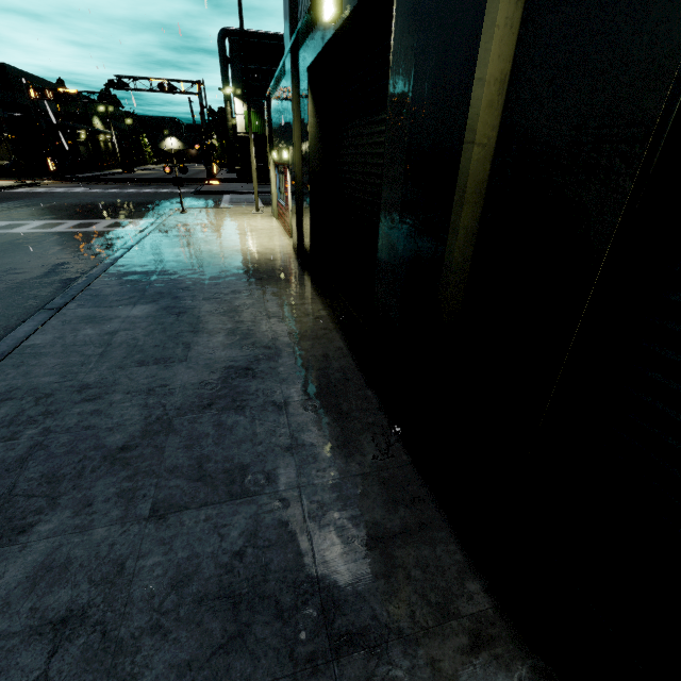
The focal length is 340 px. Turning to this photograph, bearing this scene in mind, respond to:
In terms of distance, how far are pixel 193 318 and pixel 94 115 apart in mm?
76859

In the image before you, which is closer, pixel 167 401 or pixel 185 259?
pixel 167 401

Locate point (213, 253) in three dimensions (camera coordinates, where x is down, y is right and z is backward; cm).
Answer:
(-265, -389, -1042)

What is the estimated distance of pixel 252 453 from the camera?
11.2 feet

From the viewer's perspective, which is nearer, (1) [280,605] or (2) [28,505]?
(1) [280,605]

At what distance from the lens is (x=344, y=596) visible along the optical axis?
2318 mm

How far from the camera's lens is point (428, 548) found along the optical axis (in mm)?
2619

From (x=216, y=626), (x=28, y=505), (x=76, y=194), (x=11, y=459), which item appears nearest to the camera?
(x=216, y=626)

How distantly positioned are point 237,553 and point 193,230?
536 inches

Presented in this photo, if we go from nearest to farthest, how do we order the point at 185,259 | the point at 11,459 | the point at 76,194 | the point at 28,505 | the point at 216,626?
the point at 216,626 → the point at 28,505 → the point at 11,459 → the point at 185,259 → the point at 76,194

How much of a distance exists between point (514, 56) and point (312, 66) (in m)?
6.91

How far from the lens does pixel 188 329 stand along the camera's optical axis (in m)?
5.84

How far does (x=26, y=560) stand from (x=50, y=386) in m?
2.52

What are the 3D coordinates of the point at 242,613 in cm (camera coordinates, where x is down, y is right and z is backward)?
(178, -64, -222)

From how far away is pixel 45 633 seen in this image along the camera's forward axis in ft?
6.89

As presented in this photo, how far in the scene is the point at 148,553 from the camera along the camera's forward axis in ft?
8.32

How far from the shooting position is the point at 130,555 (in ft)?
8.27

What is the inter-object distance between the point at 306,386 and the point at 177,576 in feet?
7.90

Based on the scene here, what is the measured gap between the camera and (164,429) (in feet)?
12.1

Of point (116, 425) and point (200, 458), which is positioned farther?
point (116, 425)

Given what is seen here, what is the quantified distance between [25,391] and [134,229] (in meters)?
13.1

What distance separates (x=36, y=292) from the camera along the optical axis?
7.96 meters

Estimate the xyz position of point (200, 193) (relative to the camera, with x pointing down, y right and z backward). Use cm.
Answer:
(-1273, -1209, -2942)
